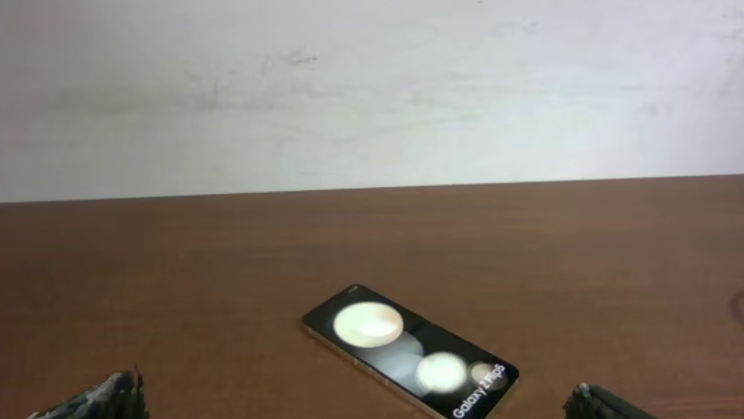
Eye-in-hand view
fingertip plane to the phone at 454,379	18 centimeters
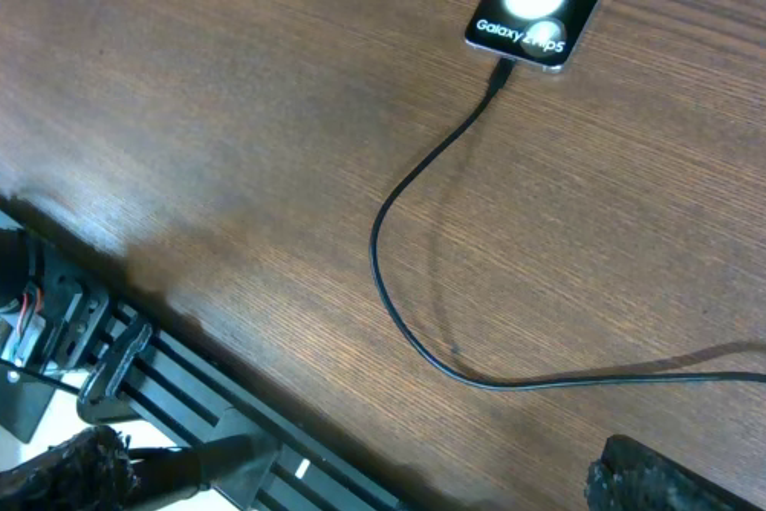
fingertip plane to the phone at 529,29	29 centimeters
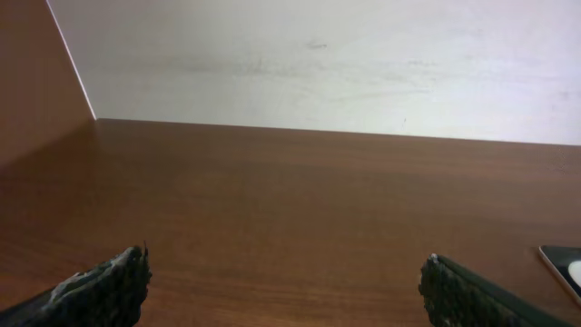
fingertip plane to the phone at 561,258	17 centimeters
